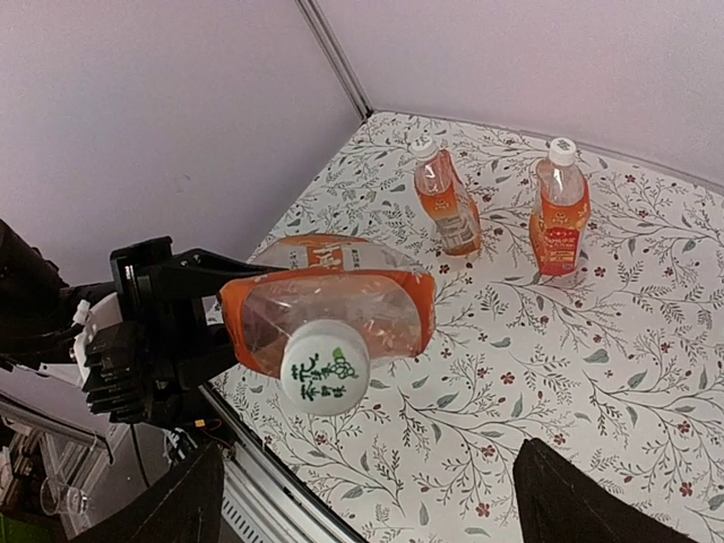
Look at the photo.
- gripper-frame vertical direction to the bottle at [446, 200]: down
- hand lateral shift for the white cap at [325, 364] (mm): 13 left
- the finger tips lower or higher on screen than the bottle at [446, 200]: lower
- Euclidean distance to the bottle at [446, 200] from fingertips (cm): 41.6
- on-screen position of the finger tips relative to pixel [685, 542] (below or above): above
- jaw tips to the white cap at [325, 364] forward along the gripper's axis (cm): 3.2
